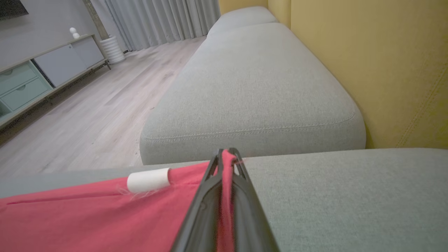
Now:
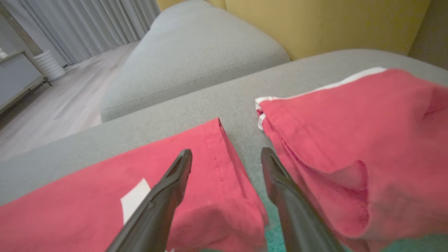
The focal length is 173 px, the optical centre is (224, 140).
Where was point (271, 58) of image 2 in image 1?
[341, 124]
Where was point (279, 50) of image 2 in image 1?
[354, 114]
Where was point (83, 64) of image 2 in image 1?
[141, 53]
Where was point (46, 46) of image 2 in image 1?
[113, 31]
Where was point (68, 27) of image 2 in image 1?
[135, 16]
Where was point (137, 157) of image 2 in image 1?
out of view
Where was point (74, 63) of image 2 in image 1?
[134, 51]
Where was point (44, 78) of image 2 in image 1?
[106, 61]
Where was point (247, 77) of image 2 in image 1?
[312, 170]
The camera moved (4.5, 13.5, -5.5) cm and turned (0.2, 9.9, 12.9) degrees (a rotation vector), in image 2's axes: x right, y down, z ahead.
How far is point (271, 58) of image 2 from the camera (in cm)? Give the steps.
Match in image 1: (341, 124)
Lens distortion: small
Without the rotation = (341, 124) rotated by (-0.2, -9.9, -12.9) degrees = (296, 106)
Parallax in y = 106 - 58 = 48 px
Pixels from centre = 106 - 140 = -34 px
Depth = (focal length × move down - pixels from centre × move ahead) / parallax = (173 × 13.5 - (-34) × (-5.5)) / 48 = (2335.5 - 187) / 48 = 2148.5 / 48 = 44.8 cm
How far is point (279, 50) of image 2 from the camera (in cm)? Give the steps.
Match in image 1: (354, 114)
Lens distortion: small
Without the rotation = (354, 114) rotated by (-0.2, -9.9, -12.9) degrees = (305, 95)
Parallax in y = 95 - 50 = 45 px
Pixels from centre = 95 - 140 = -45 px
Depth = (focal length × move down - pixels from centre × move ahead) / parallax = (173 × 13.5 - (-45) × (-5.5)) / 45 = (2335.5 - 247.5) / 45 = 2088 / 45 = 46.4 cm
